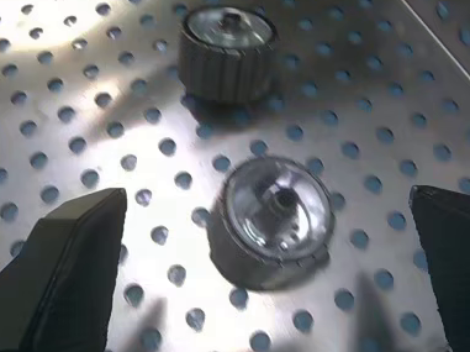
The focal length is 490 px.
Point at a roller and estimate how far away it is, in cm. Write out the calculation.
Position in the image: (270, 220)
Opposite edges: (257, 291), (285, 158)
Size in the image = sqrt((285 - 257)^2 + (291 - 158)^2) = 136 px
Physical size ≈ 4.2 cm
Distance = focal length * physical size / size in the image = 490 * 4.2 / 136 = 15.1 cm
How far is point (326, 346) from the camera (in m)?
0.142
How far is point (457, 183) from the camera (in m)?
0.165
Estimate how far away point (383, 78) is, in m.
0.185
